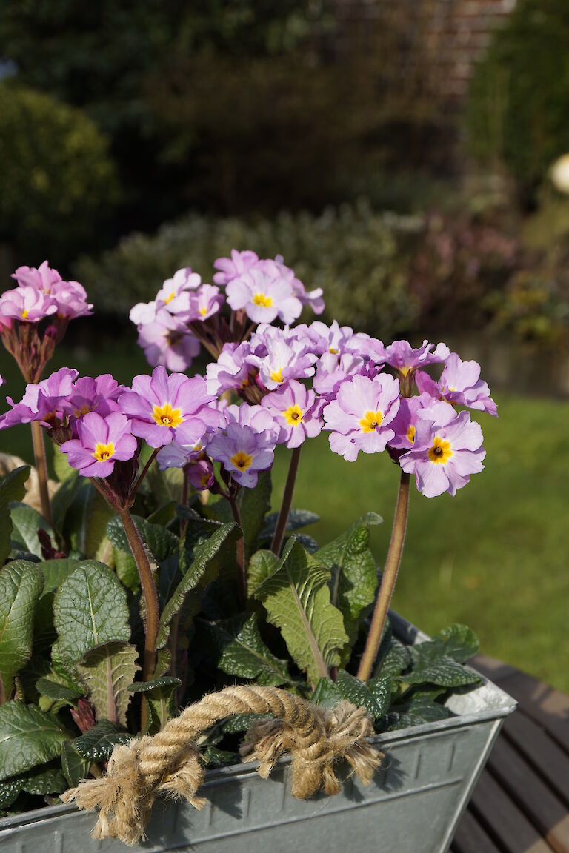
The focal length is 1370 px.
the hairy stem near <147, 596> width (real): 0.5 cm
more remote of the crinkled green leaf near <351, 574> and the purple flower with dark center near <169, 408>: the crinkled green leaf
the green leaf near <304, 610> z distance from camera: 57.6 cm
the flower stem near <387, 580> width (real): 0.5 cm
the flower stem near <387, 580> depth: 56.7 cm
